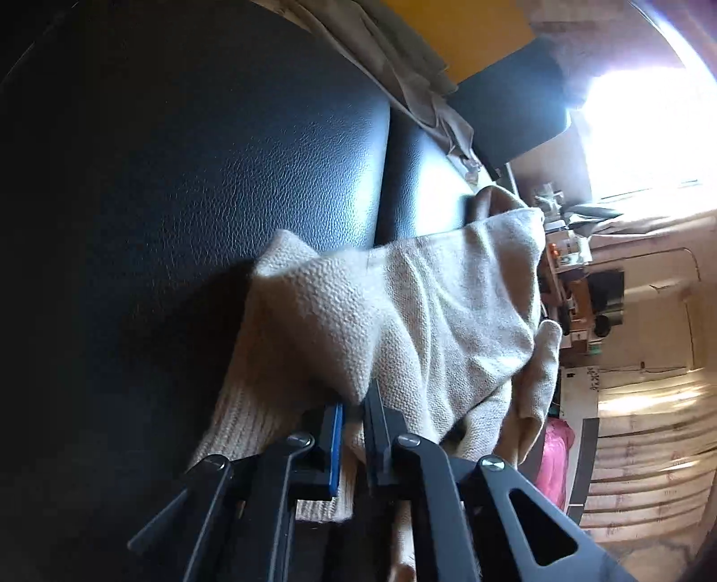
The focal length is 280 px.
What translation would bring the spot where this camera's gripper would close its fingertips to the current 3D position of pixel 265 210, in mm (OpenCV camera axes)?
(-51, -93, 16)

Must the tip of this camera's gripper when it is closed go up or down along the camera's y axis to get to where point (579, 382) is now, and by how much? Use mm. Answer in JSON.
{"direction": "down", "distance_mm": 589}

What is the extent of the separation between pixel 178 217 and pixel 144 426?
101 mm

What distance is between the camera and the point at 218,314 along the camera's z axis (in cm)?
12.2

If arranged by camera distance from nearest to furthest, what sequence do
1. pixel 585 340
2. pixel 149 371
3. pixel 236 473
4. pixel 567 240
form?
pixel 236 473
pixel 149 371
pixel 567 240
pixel 585 340

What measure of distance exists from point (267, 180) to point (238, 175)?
0.77 inches

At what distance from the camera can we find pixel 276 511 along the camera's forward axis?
0.156 feet

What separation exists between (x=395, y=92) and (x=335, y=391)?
0.543 m

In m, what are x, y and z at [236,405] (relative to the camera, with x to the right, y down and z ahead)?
(-0.050, 0.041, 0.106)

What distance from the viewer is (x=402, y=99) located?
409 mm

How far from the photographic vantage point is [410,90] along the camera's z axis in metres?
0.436

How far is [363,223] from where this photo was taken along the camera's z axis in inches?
7.90

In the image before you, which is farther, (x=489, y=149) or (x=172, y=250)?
(x=489, y=149)

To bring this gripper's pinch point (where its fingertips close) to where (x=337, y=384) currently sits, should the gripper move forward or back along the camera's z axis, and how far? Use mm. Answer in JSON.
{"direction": "back", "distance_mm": 24}

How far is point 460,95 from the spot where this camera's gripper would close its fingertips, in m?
0.833

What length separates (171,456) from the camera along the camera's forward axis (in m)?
0.093

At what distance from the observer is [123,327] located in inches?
3.53

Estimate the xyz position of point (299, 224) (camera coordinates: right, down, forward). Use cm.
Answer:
(-3.3, -5.3, 16.1)

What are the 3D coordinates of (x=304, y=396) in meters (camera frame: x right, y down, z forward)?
(-0.021, 0.038, 0.116)

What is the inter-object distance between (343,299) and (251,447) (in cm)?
7.5

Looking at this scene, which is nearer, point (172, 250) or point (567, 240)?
point (172, 250)

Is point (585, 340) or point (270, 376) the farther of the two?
point (585, 340)

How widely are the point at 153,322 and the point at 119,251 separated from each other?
0.125 ft

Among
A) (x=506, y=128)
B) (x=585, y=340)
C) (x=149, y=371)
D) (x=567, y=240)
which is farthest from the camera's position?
(x=585, y=340)

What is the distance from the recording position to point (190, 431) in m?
0.103

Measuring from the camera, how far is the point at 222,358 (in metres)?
0.120

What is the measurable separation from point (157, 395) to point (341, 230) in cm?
15.0
